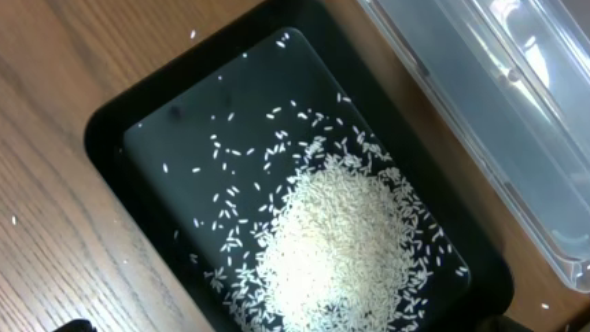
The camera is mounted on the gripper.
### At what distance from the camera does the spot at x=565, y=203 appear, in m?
About 0.305 m.

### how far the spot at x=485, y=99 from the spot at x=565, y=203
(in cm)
About 9.0 cm.

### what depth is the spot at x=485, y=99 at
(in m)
0.310 m, roughly.

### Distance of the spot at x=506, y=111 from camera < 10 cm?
no

